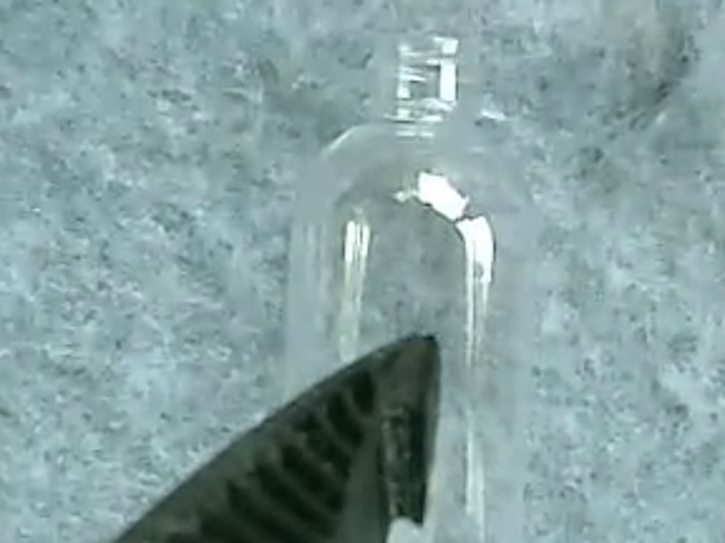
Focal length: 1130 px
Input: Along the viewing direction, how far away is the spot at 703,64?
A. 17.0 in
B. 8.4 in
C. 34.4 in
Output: B.
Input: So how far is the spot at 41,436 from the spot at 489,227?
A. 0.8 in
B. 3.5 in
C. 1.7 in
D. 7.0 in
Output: B.
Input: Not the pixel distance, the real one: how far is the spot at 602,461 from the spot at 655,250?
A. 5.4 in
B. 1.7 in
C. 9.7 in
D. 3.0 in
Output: B.
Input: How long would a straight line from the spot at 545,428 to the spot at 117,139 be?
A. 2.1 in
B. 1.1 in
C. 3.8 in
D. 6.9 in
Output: C.
